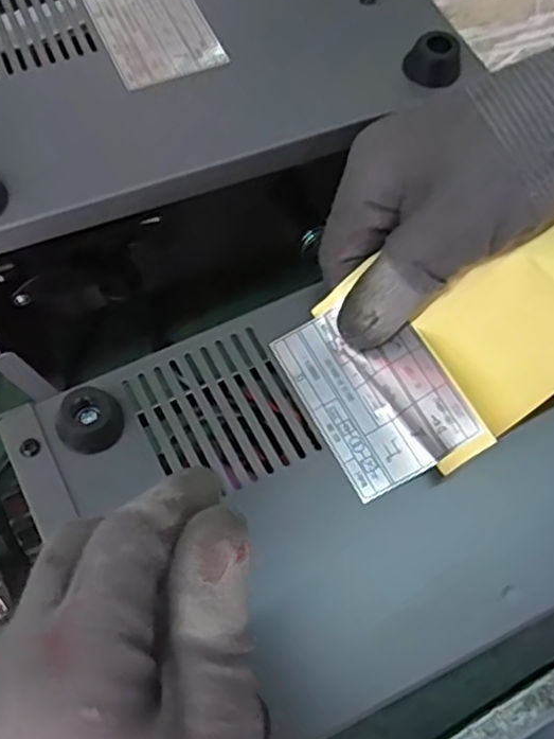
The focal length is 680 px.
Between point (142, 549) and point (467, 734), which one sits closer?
point (142, 549)

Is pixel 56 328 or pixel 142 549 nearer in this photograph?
pixel 142 549

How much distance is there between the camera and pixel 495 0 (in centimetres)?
79.9

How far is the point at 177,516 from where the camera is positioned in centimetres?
18.2

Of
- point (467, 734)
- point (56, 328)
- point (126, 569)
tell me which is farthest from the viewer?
point (56, 328)

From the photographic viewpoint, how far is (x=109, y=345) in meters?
0.455

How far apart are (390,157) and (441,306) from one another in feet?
0.189

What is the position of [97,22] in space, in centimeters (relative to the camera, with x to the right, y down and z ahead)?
(-9.1, -17.0, 34.6)

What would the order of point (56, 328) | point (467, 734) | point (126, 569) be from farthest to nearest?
1. point (56, 328)
2. point (467, 734)
3. point (126, 569)

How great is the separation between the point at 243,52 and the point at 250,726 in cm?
36.9

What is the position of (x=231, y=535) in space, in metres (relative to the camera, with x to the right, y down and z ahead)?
(-0.013, 0.045, 0.181)

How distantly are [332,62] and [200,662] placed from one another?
366 mm

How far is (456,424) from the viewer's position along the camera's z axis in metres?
0.251

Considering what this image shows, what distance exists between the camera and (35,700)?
14.8cm

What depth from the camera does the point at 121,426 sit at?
0.257 meters

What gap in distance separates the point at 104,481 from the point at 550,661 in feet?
0.992

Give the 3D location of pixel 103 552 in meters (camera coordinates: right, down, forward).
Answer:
(-0.044, 0.047, 0.166)

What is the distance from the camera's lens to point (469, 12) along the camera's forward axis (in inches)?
31.30

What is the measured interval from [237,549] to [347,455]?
0.093 metres

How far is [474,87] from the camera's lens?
0.797ft

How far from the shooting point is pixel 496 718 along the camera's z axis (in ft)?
1.262

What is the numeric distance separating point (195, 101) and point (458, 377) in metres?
0.249
